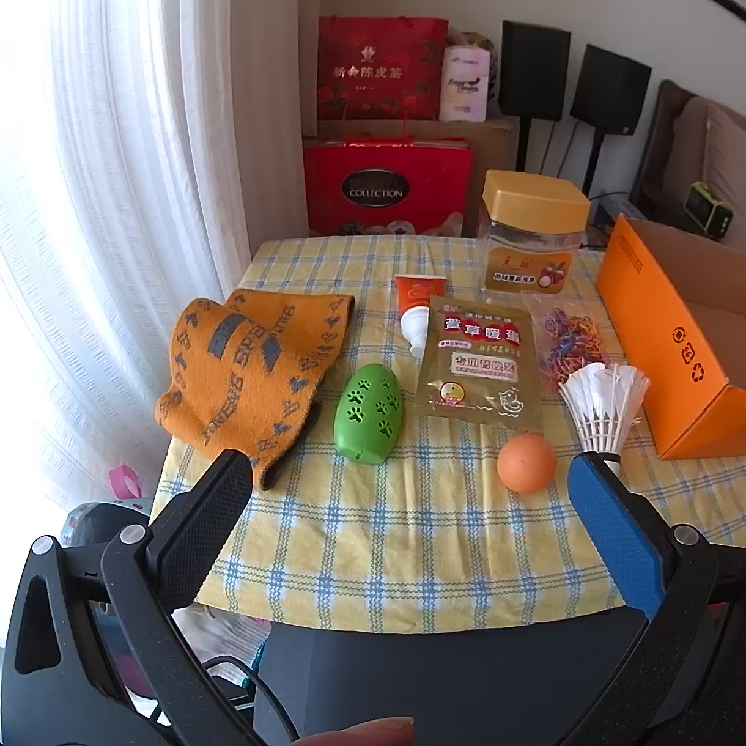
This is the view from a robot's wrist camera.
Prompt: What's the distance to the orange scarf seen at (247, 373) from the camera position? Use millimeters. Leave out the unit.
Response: 250

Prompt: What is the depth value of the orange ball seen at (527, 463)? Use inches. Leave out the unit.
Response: 8.4

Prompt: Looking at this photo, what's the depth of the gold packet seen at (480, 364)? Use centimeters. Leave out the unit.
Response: 26.8

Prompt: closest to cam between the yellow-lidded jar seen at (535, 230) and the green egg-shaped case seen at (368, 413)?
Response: green egg-shaped case

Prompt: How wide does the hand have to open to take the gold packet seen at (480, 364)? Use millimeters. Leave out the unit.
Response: 86

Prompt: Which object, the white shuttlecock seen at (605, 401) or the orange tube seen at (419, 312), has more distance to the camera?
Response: orange tube

